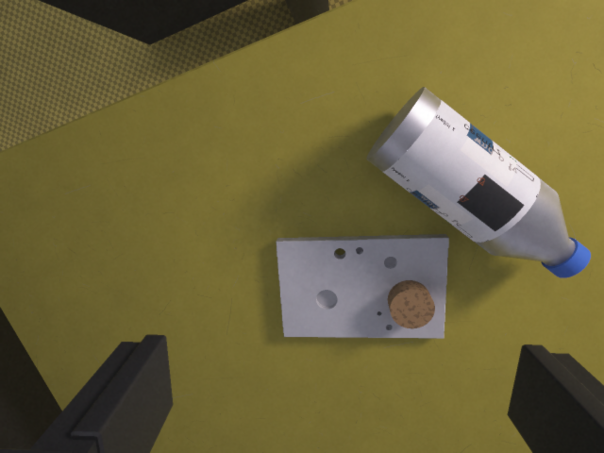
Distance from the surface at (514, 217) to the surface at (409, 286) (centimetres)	10.3 centimeters
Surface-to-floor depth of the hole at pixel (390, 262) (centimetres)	0.7 centimeters
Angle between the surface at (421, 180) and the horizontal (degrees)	39°
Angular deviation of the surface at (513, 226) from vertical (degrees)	77°
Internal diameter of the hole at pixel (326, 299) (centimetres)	2.0 centimeters
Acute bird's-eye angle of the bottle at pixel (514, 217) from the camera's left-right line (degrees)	36°
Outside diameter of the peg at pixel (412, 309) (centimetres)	3.8 centimeters
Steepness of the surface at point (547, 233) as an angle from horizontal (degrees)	29°
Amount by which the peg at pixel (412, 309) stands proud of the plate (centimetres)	1.9 centimeters
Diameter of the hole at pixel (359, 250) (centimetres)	0.7 centimeters
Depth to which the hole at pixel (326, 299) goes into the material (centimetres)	0.6 centimeters
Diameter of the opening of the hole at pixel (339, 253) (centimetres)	1.1 centimeters
